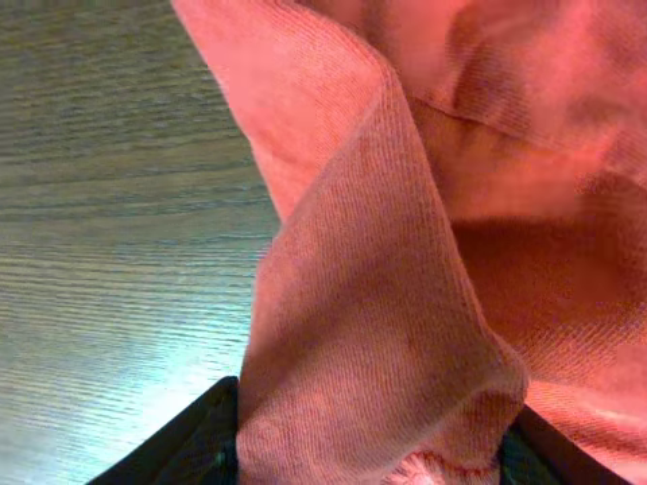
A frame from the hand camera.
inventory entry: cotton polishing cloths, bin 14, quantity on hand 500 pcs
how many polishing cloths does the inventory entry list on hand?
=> 500 pcs
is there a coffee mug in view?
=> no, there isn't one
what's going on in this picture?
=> a dark gripper is at the bottom edge by a bunched-up piece of red ribbed fabric lying on a dark wood-grain surface.
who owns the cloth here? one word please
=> unknown
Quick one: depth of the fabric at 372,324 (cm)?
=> I'd say 8.2 cm.
